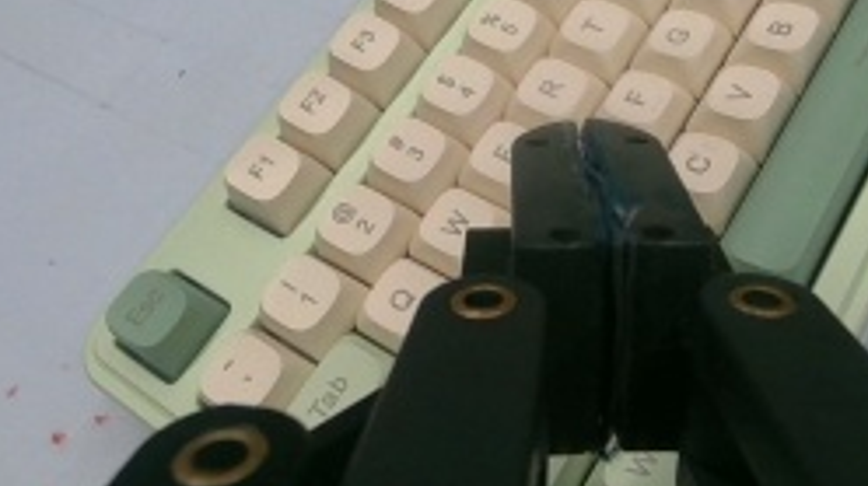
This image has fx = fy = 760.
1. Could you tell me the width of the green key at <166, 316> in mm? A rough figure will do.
19 millimetres.
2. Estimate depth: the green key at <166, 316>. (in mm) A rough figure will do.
154 millimetres.
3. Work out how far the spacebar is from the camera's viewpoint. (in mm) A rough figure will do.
143 millimetres.
